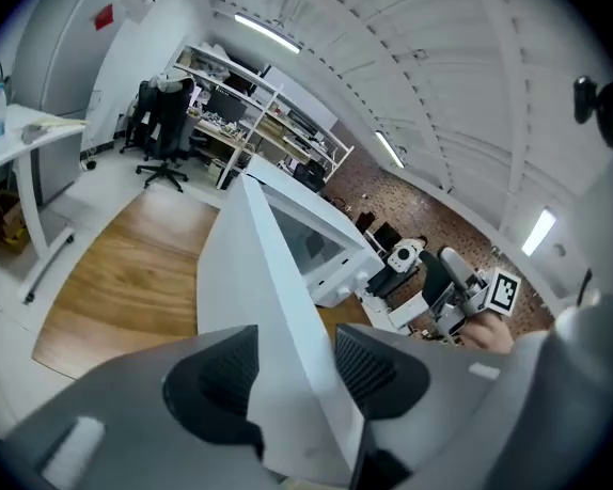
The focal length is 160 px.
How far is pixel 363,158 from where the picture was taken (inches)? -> 191.7 in
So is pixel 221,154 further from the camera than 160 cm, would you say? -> yes
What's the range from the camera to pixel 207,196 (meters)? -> 1.901 m
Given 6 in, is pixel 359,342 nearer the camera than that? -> yes
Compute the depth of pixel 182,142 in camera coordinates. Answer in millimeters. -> 1249 mm
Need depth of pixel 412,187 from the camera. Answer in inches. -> 145.0 in
